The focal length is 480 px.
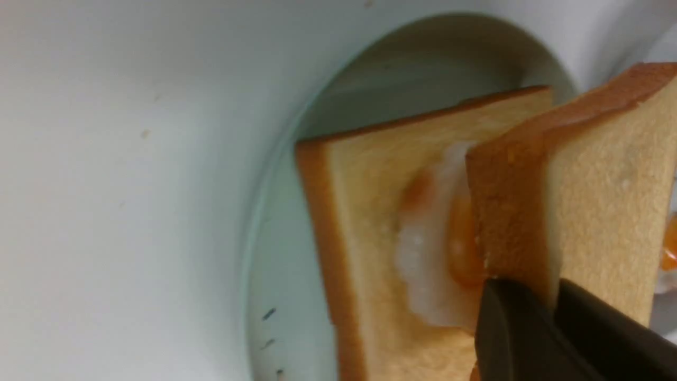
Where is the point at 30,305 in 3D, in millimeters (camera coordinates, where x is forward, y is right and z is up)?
(115, -75, -26)

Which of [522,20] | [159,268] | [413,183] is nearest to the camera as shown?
[159,268]

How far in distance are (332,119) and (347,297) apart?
57mm

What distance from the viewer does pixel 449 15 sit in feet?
0.572

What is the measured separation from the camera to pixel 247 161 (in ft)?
0.467

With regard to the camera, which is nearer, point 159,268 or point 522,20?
point 159,268

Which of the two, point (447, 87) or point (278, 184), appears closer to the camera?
point (278, 184)

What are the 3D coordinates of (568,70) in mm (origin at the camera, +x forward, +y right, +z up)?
(228, 108, 60)

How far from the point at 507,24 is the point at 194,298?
0.512ft

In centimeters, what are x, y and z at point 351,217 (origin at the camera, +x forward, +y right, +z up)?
(14.2, 0.3, -0.6)

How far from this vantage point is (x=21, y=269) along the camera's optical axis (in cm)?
11.3

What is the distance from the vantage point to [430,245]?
6.02 inches

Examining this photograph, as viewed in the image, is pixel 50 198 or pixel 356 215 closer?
pixel 50 198

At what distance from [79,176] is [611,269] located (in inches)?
5.54

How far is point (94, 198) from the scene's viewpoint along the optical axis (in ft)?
0.396

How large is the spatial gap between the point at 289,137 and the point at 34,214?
69 mm

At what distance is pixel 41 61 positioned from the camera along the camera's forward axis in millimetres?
112

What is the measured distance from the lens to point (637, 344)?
90mm

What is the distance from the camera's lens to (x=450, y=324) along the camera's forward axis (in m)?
0.162

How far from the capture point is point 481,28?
7.26 inches

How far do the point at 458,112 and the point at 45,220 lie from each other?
12.7 centimetres

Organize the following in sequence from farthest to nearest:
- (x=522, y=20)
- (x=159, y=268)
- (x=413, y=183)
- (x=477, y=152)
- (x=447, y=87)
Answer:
(x=522, y=20), (x=447, y=87), (x=413, y=183), (x=159, y=268), (x=477, y=152)

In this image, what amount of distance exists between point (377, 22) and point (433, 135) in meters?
0.041
